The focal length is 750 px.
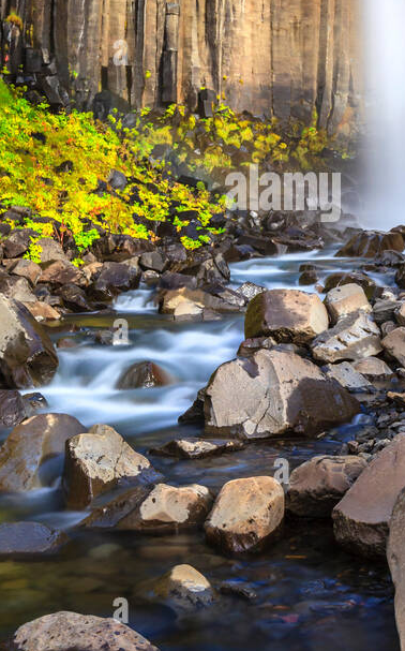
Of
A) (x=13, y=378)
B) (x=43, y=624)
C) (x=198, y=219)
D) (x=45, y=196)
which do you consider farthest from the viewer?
(x=198, y=219)

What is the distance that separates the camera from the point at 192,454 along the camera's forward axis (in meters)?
7.76

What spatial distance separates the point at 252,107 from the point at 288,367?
21772 mm

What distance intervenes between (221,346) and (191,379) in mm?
1279

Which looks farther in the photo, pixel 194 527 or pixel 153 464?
pixel 153 464

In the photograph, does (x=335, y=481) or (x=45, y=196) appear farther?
(x=45, y=196)

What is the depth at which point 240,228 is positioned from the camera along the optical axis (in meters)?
22.3

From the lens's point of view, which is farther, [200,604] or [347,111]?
[347,111]

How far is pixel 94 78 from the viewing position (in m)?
24.5

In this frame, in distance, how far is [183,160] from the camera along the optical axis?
25.3 meters

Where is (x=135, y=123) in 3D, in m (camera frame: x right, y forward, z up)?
(-2.22, 24.79, 6.77)

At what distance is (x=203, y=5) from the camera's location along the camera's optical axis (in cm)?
2741

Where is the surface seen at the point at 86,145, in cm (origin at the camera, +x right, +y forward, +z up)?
(-336, 2180, 528)

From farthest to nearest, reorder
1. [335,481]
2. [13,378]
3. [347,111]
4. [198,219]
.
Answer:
[347,111] > [198,219] > [13,378] > [335,481]

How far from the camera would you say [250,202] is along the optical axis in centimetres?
2577

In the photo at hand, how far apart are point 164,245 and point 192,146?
26.6 feet

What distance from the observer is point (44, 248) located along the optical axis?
1630 centimetres

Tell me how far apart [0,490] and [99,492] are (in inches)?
38.8

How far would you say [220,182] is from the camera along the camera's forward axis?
84.2 feet

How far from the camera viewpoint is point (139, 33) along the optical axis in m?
25.8

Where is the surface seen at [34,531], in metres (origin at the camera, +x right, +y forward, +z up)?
(-1.27, 6.15, -1.55)

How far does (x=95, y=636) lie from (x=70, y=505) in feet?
8.68

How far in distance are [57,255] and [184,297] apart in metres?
3.61
